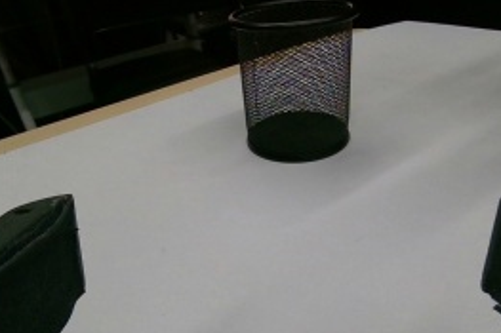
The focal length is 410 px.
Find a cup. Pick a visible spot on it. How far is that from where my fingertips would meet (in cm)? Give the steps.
Where the fingertips would meet: at (290, 233), depth ≈ 11.2 cm
Cup: at (294, 75), depth ≈ 27.5 cm
Forward = object depth − fingertip depth = 27.5 − 11.2 = 16.3 cm
Right of the fingertips ≈ 1.8 cm
Down from the fingertips ≈ -9.6 cm
Total distance = √(forward² + right² + down²) = √(16.3² + 1.8² + (-9.6)²) = 19.0 cm
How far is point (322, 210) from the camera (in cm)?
25.9
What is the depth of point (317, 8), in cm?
30.0
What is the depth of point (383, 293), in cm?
19.9
